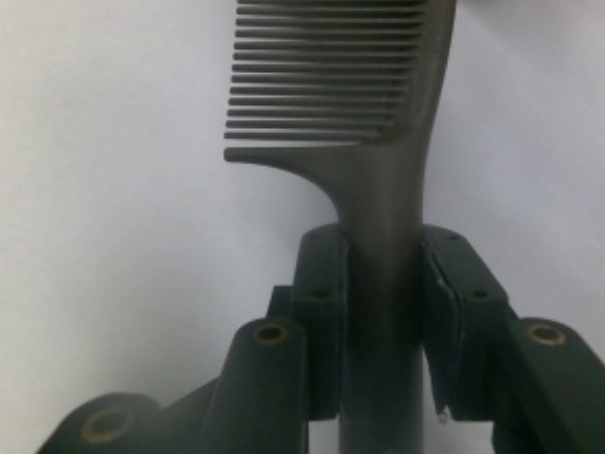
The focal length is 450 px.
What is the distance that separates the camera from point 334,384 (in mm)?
73

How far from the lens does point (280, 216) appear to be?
16.0cm

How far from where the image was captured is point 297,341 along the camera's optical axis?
0.067 metres

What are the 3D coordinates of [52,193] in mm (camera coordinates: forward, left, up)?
(178, 94, 12)

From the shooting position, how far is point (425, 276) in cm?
8.6

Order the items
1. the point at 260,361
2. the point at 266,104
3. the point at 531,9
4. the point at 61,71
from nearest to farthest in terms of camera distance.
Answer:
1. the point at 260,361
2. the point at 266,104
3. the point at 531,9
4. the point at 61,71

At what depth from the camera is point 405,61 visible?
0.080m

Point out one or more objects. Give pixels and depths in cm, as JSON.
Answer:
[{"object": "comb", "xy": [357, 77], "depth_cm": 8.1}]

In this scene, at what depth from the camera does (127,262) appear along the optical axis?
0.165 metres

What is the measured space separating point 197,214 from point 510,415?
0.127m

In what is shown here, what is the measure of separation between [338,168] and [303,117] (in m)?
0.012

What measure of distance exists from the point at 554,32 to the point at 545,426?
0.162 meters

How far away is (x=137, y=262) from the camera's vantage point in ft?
0.539

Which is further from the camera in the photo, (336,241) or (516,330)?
(336,241)

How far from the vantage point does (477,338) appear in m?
0.069

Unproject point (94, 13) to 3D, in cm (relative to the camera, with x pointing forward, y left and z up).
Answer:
(19.8, 8.7, 9.0)

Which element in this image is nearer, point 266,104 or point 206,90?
point 266,104

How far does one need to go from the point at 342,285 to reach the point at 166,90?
0.446 ft
